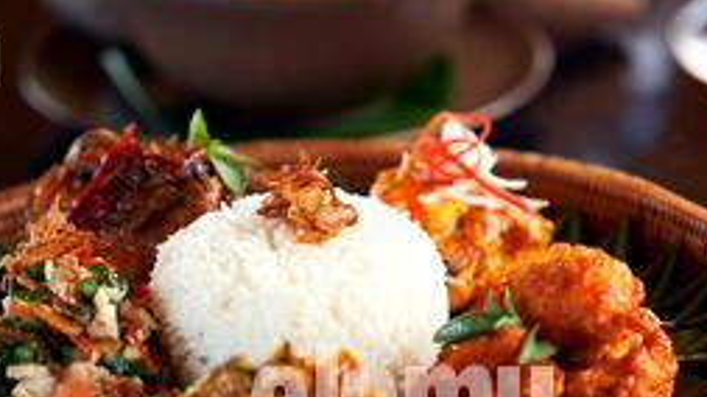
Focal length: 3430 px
Operator: Let's figure out how wide the fried chicken piece at pixel [121, 199] is. [millimetres] Digits only.
Robot: 65
Operator: Quick one: depth of the red chili garnish at pixel [459, 157] (millimetres)? Digits only.
Robot: 1160
Operator: camera to the fried chicken piece at pixel [121, 199] distance pls
[millimetres] Digits only.
Robot: 1157
Operator: How far off is the red chili garnish at pixel [459, 157] from the fried chicken piece at pixel [121, 199] (millimetres)? Digits only.
Robot: 115
